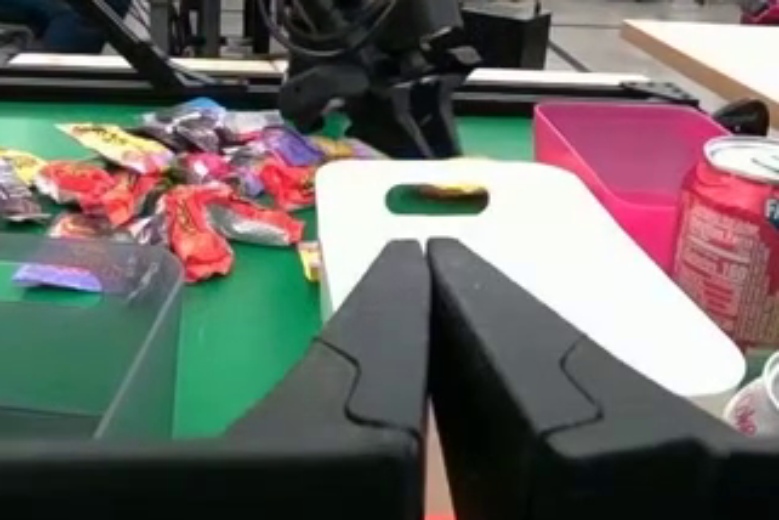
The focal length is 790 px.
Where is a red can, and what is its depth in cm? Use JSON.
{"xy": [765, 202], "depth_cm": 31.0}
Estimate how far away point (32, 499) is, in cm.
3.5
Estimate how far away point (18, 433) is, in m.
0.33
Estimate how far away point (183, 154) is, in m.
0.60
